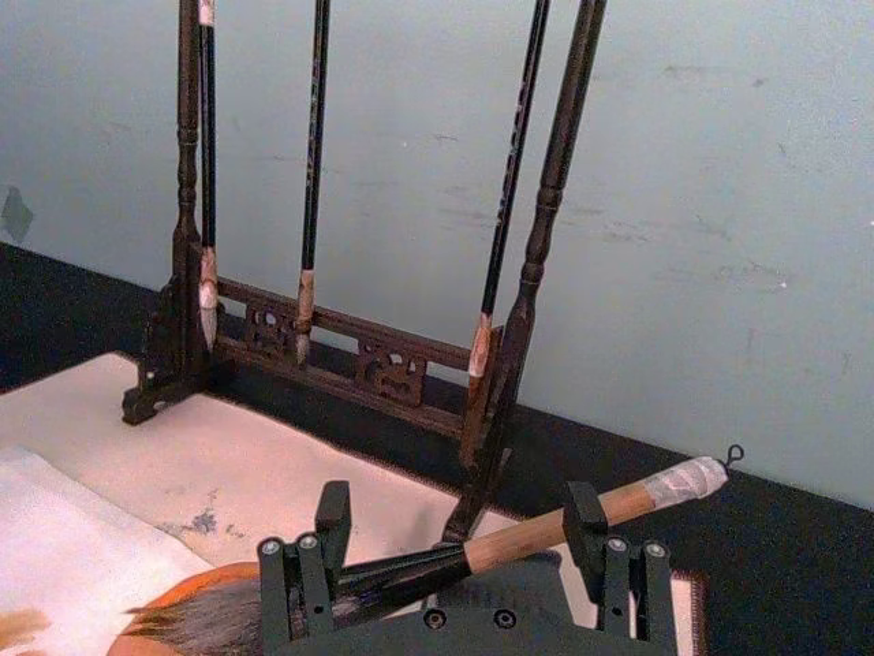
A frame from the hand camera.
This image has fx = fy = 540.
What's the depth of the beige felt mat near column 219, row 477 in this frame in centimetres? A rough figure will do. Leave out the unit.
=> 35
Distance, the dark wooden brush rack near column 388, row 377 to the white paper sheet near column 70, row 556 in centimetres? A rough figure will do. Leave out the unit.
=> 20
